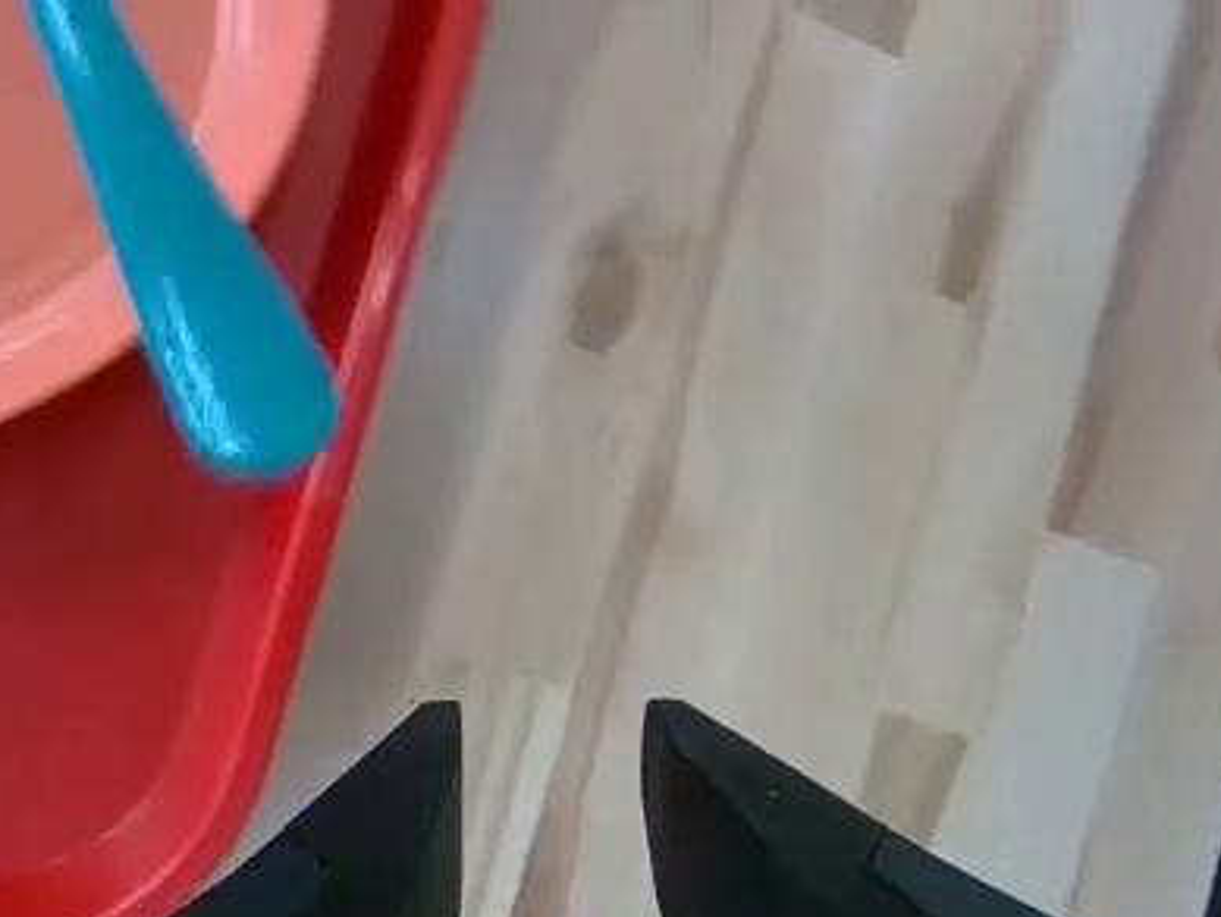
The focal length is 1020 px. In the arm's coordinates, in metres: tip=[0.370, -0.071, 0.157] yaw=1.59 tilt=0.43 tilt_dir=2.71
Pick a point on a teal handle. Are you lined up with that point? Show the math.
Teal handle: at (236, 359)
Where the gripper would land: (392, 667)
Offset right in the picture ~ -0.036 m
Offset up in the picture ~ 0.046 m
Picture right, in the arm's axes = (cos(yaw), sin(yaw)) = (cos(1.59), sin(1.59)) = (-0.019, 1.000)
Picture up, in the arm's axes = (-sin(yaw), cos(yaw)) = (-1.000, -0.019)
Move = offset right * picture right + offset up * picture up = -0.036 * (-0.019, 1.000) + 0.046 * (-1.000, -0.019) = (-0.045, -0.037) m
Target = tip + move = (0.370, -0.071) + (-0.045, -0.037) = (0.325, -0.108) m
Length of the move = sqrt((-0.045)**2 + (-0.037)**2) = 0.058 m
Lined up (within 0.02 m)? 0.058 >= 0.02, so no
